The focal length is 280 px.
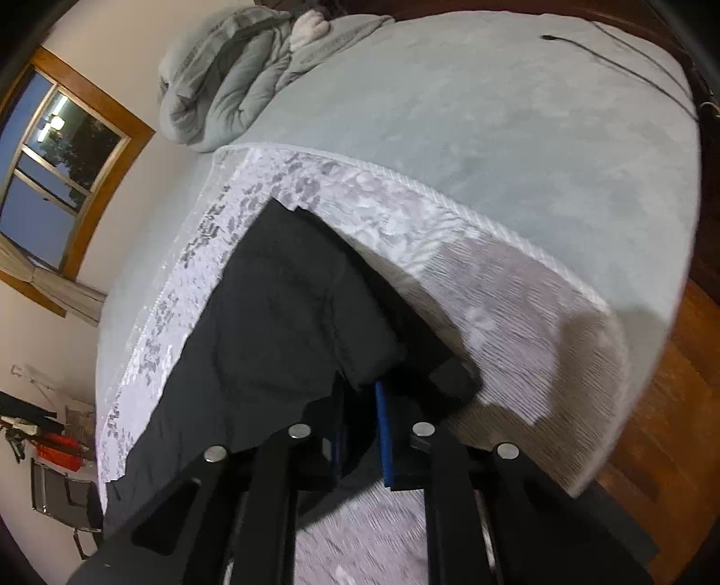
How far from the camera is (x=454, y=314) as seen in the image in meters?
0.148

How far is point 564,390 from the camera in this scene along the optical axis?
10.2 centimetres

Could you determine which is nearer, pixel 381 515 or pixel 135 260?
pixel 381 515

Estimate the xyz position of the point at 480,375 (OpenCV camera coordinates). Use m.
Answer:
(0.062, 0.036, 0.128)

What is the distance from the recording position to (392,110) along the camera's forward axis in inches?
10.19

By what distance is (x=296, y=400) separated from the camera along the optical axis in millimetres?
163

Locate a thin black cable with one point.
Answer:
(585, 48)

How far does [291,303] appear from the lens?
7.23 inches

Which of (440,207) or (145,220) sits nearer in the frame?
(440,207)

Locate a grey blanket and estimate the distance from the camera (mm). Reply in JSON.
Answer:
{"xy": [495, 112], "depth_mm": 183}

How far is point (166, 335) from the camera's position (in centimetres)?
37.0

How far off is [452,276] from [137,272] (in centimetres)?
118.9

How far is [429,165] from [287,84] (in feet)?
2.516

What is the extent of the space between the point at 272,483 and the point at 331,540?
13.3 centimetres

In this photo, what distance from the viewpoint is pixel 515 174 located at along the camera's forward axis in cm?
15.6

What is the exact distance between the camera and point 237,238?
319 millimetres

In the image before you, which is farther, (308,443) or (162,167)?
(162,167)

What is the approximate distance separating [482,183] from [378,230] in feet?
0.276

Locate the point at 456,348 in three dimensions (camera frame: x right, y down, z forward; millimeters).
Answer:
(52, 23, 141)

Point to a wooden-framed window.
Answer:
(59,152)
